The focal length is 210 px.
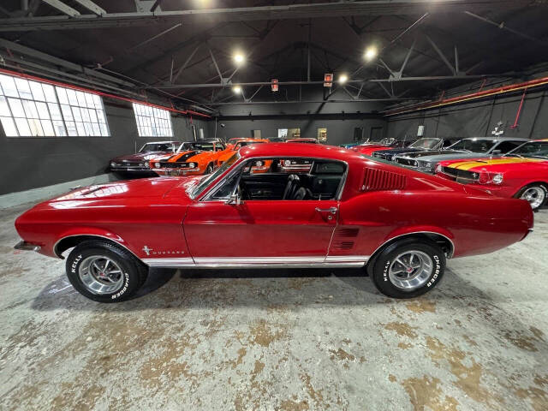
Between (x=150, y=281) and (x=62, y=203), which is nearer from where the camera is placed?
(x=62, y=203)

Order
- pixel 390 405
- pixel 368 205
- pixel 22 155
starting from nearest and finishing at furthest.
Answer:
pixel 390 405 < pixel 368 205 < pixel 22 155

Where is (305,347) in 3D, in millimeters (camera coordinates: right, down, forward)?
(253, 1145, 1701)

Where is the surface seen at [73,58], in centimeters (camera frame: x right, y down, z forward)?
(-657, -480, 689)

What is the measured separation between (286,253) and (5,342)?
2504 millimetres

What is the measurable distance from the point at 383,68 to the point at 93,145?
51.8ft

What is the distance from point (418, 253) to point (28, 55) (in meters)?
10.2

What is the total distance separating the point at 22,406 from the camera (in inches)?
52.7

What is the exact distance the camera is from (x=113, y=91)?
29.0 feet

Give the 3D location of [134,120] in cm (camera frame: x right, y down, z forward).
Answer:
(-695, -423, 1045)

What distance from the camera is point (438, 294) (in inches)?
89.2

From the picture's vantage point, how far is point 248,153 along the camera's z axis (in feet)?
6.70

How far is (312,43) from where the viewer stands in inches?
469

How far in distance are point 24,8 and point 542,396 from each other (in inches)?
358

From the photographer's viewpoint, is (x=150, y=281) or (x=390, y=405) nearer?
(x=390, y=405)

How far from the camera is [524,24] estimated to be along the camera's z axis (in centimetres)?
653

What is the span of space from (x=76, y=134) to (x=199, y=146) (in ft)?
13.9

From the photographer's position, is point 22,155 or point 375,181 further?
point 22,155

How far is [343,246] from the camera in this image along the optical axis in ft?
6.67

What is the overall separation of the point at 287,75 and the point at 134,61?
10621 millimetres

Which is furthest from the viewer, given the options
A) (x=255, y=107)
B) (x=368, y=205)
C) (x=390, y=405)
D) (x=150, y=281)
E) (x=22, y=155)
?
(x=255, y=107)

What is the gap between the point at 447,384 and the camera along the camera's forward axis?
144 centimetres

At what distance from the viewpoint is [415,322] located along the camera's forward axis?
1927mm
